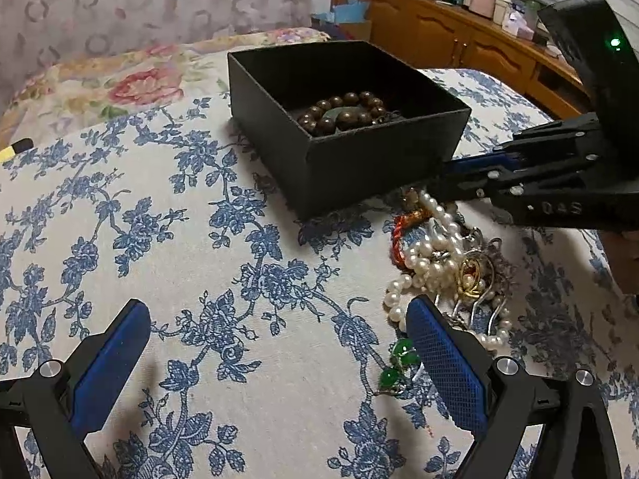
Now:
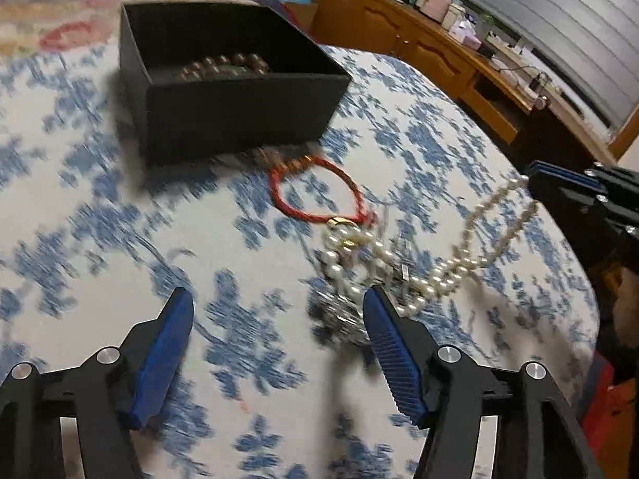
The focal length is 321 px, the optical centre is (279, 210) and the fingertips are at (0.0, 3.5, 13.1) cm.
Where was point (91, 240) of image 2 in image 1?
[264, 300]
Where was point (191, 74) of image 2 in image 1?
[313, 119]
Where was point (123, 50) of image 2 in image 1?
[238, 100]
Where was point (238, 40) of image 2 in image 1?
[347, 78]
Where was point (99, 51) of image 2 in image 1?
[203, 101]
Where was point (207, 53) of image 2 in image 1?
[321, 96]
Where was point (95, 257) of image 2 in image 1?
[272, 317]
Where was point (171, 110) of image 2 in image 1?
[331, 163]
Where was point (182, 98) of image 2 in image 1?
[340, 150]
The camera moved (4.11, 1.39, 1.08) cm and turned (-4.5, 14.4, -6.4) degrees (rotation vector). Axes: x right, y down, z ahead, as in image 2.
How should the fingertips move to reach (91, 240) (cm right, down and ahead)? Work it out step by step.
Same point in image 1: (264, 300)
Lens distortion: too large to triangulate
Depth by eye ≈ 13.3 cm
Right of the camera ≈ -8.9 cm
Down from the camera ≈ 1.4 cm
Offset = (right, down, depth) - fingertips = (-8.9, 1.4, 13.3) - (0.0, 3.5, 13.1) = (-8.9, -2.1, 0.2) cm
Would the fingertips close on that exact spot? no
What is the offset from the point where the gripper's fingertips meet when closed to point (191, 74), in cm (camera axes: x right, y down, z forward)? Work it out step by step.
Same point in image 1: (313, 119)
Lens distortion: too large to triangulate
Depth by eye ≈ 22.0 cm
Right of the camera ≈ -6.6 cm
Down from the camera ≈ -10.3 cm
Offset = (right, down, depth) - fingertips = (-6.6, -10.3, 22.0) - (0.0, 3.5, 13.1) = (-6.6, -13.8, 8.9) cm
Would the fingertips close on that exact spot? no
